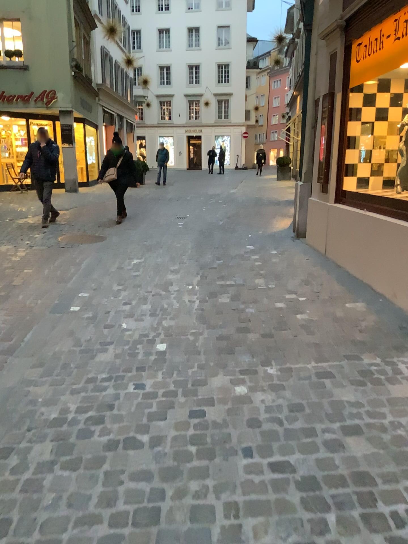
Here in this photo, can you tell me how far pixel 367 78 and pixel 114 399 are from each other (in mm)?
3728

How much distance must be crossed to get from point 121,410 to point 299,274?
9.14ft

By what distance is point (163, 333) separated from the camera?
3.26m

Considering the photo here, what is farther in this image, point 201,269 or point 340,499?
point 201,269

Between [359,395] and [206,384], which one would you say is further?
[206,384]

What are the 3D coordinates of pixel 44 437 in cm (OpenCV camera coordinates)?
(-74, 80, 209)

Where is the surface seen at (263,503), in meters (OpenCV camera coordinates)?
(0.22, 0.88, 1.65)

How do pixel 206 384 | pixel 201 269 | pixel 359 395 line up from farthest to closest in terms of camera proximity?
1. pixel 201 269
2. pixel 206 384
3. pixel 359 395

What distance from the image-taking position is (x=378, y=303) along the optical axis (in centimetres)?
367

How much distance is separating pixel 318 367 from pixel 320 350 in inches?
9.7

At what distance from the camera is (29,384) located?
2570 millimetres

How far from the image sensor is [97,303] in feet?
12.9

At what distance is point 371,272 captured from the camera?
4.03 meters

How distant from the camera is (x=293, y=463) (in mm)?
1859

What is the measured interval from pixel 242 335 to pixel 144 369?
2.62ft

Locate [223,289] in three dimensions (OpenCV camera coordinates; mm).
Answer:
(189, 217, 4246)

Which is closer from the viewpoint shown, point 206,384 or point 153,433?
point 153,433

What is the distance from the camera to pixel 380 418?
2.13 meters

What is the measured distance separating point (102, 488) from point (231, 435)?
61 centimetres

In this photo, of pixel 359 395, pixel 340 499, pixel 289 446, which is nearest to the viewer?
pixel 340 499

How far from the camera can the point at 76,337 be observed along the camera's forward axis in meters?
3.21

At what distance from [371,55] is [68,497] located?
4.33 m

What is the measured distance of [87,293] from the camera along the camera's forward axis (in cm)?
425
